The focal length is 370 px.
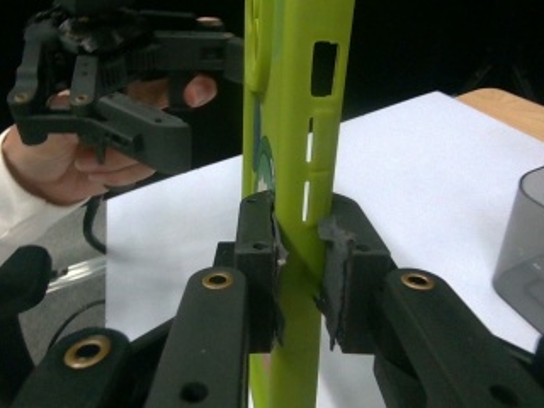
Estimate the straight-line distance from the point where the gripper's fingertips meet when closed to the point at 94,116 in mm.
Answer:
101

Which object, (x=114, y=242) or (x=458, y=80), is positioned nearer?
(x=114, y=242)

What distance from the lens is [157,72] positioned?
0.223 m

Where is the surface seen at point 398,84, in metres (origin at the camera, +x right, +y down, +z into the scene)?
(0.419, -0.398, 1.237)

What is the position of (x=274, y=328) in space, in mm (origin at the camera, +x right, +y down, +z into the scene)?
(0, 27, 81)

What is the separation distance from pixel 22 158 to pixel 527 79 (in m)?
1.642

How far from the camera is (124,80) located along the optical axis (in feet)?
0.662

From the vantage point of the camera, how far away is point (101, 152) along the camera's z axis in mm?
180

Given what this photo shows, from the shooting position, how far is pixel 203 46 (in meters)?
0.218

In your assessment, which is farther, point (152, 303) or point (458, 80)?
point (458, 80)

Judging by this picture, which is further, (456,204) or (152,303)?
(456,204)

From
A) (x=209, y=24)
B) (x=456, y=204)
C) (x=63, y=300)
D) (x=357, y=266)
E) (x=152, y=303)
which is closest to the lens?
(x=357, y=266)

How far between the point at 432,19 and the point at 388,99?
266 millimetres

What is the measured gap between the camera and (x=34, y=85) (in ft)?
0.504

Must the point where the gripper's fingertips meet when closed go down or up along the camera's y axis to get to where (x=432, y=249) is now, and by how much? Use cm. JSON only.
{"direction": "down", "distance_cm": 3.2}

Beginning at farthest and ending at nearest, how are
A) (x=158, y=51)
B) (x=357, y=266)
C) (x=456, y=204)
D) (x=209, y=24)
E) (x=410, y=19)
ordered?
(x=410, y=19), (x=456, y=204), (x=209, y=24), (x=158, y=51), (x=357, y=266)

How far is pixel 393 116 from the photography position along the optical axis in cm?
52.5

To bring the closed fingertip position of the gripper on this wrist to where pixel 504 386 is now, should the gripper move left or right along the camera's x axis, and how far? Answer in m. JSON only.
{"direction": "right", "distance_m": 0.026}

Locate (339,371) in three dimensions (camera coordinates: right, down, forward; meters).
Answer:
(0.048, 0.119, 0.264)

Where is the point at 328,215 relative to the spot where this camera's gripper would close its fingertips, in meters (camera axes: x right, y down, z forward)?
(0.009, -0.006, -0.021)

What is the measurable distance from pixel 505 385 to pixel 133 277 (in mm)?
366

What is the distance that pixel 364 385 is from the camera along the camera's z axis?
0.254 meters

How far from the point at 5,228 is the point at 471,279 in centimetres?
36.1

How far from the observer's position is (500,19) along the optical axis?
4.157 ft

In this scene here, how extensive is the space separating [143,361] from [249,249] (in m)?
0.029

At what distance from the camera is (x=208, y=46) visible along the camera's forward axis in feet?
0.717

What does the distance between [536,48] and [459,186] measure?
1.307 m
